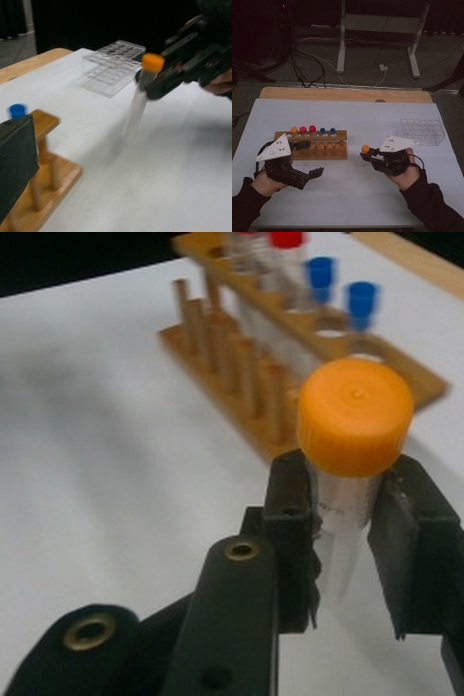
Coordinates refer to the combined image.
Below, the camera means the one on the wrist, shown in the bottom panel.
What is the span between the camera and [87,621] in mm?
62

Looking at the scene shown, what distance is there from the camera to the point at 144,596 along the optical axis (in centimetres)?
23.2

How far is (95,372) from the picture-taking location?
36.8 cm

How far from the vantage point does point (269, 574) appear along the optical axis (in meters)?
0.065

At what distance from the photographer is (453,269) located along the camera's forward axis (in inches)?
19.39

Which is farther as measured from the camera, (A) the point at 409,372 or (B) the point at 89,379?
(B) the point at 89,379

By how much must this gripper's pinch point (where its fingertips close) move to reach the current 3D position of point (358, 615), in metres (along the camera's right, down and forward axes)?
(0.038, 0.071, 0.101)

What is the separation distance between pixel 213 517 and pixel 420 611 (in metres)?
0.191

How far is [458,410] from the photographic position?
0.300 metres

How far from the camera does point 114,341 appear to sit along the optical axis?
15.61 inches

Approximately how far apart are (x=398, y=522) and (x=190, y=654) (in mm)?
45

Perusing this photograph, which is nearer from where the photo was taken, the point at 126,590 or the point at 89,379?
the point at 126,590

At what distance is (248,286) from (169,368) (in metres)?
0.116

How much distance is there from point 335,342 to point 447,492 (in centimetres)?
12.2

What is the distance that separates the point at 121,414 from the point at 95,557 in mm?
120

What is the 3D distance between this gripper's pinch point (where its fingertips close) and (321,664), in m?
0.126

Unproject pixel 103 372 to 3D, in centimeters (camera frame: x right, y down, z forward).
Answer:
(-10.4, -7.6, 36.7)

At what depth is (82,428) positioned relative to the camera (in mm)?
323

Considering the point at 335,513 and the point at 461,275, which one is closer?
the point at 335,513

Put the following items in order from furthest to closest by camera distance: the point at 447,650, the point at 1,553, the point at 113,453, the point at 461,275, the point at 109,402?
1. the point at 461,275
2. the point at 109,402
3. the point at 113,453
4. the point at 1,553
5. the point at 447,650

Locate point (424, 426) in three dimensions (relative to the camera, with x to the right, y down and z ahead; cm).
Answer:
(14.2, -2.8, 29.3)

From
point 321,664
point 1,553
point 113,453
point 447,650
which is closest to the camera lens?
point 447,650

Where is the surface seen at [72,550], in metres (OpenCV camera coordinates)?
(-0.089, 0.049, 0.256)

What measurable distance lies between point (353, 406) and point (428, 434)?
0.840 ft

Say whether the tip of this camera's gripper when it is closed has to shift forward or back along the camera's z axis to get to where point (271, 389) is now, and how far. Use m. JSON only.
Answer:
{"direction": "forward", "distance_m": 0.135}

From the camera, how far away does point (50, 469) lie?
300mm

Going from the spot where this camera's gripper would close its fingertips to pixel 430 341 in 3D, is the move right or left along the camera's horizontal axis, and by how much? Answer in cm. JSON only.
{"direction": "right", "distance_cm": 15.4}
